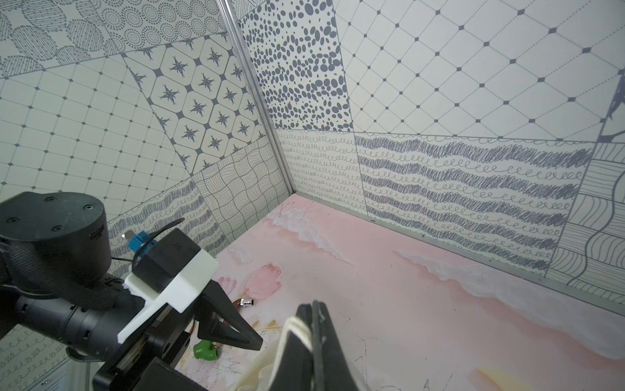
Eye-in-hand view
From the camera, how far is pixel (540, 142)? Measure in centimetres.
34.3 centimetres
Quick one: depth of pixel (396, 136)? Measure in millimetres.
511 millimetres
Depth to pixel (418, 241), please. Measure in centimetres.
57.6 centimetres
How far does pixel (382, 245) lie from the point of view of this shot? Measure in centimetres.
59.9 centimetres
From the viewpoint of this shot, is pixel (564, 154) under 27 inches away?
yes
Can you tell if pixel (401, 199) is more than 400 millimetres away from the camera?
yes
